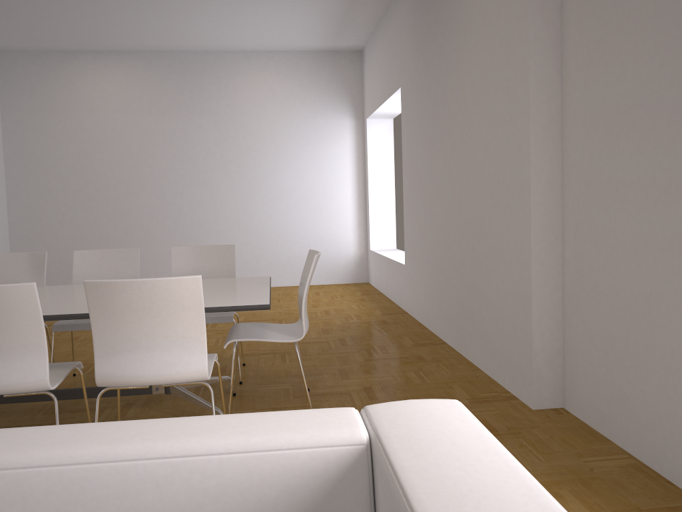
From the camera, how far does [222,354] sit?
4.89 metres

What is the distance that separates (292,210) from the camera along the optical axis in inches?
350

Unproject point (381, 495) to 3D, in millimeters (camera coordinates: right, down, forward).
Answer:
(57, 352, 827)

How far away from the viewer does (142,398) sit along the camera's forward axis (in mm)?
3803

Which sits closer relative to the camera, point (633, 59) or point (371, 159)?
point (633, 59)

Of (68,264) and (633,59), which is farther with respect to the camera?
(68,264)

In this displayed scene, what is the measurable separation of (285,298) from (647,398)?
557cm

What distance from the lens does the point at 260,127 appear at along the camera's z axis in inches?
345

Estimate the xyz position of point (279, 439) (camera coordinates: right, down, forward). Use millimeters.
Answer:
(-93, 297, 895)

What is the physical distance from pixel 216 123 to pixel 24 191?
113 inches

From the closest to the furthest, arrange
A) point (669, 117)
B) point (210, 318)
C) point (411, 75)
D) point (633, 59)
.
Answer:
point (669, 117), point (633, 59), point (210, 318), point (411, 75)

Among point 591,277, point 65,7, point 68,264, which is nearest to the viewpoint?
point 591,277

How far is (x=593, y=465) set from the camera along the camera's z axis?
2.66 meters

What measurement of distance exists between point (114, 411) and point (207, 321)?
0.79 meters

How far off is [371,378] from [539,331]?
4.09 ft

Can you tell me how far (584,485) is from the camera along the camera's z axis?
8.12 ft

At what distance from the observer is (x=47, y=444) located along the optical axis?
34.8 inches

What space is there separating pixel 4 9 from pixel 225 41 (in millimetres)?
2654

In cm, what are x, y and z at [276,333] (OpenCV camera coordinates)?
(-38, 53, 347)

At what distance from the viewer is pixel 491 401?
354 cm

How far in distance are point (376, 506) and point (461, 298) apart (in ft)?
12.6

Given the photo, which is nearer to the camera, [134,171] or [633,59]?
[633,59]

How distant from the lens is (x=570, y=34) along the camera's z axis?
3.15m
